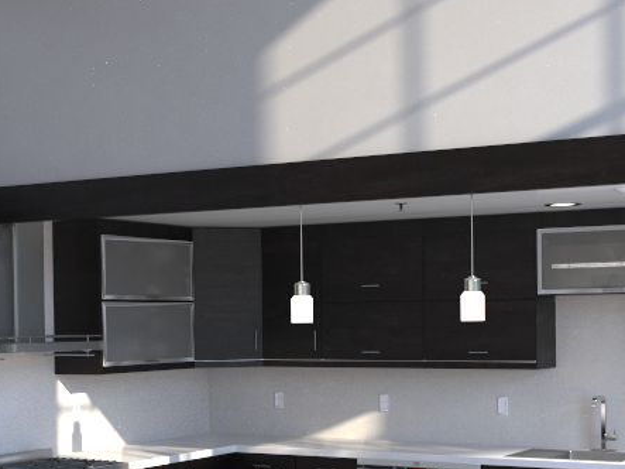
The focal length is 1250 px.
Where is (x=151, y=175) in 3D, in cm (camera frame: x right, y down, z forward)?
(-78, -28, 616)

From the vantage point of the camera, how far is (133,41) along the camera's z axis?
6.29 metres

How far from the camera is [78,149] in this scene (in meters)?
6.44

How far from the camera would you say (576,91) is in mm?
5116

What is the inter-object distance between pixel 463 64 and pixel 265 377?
372 cm

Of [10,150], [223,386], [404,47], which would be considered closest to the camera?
[404,47]

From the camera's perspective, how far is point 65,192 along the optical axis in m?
6.43

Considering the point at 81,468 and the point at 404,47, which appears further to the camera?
the point at 81,468

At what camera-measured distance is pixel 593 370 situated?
24.2 ft

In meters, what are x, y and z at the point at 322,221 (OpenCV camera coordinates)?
(0.06, -0.08, 7.80)

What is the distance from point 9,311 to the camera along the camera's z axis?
680cm

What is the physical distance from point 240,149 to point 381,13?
36.2 inches

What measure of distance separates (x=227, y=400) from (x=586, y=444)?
2592mm

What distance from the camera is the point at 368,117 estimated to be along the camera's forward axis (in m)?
5.59

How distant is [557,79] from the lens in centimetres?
516

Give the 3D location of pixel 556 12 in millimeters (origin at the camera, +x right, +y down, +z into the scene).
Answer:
(994, -899, 5177)

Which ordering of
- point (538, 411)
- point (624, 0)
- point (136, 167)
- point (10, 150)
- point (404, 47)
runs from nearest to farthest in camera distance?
point (624, 0) → point (404, 47) → point (136, 167) → point (10, 150) → point (538, 411)

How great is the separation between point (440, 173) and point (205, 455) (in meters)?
2.97

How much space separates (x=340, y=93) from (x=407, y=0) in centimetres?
50

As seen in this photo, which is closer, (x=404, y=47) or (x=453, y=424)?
(x=404, y=47)

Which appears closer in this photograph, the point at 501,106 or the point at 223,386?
the point at 501,106

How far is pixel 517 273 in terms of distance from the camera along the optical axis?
288 inches

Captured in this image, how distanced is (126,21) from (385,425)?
3193 mm
